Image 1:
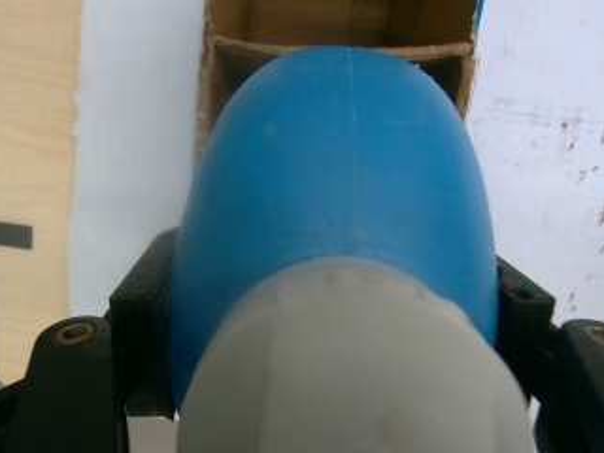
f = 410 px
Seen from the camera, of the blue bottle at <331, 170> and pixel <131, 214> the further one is pixel <131, 214>.
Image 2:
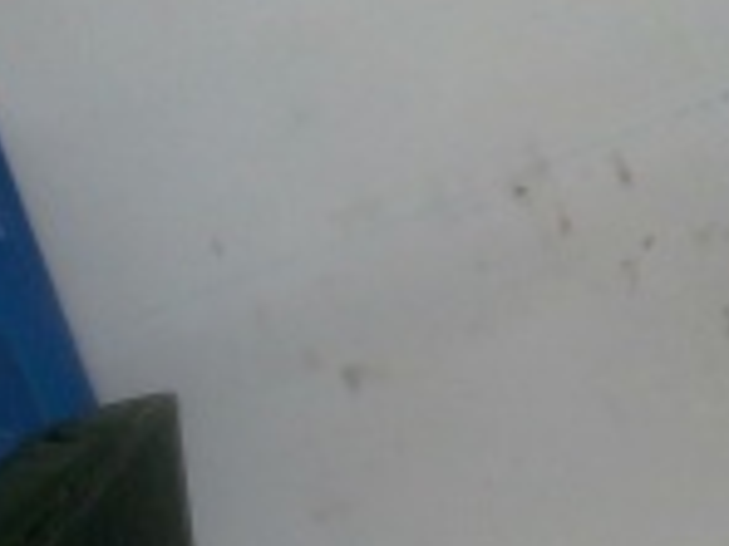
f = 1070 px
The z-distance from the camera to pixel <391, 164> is 0.34 m.
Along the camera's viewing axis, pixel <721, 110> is 0.32 m out.
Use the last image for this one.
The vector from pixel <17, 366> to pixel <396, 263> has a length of 0.11 m.
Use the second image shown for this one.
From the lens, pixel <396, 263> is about 0.33 m away.
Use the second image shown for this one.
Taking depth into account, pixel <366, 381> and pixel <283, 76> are 0.10 m apart.
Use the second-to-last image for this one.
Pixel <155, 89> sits 0.31 m from the camera.
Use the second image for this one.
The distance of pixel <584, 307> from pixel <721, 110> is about 0.07 m.
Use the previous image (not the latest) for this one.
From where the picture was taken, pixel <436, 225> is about 0.08 m away.
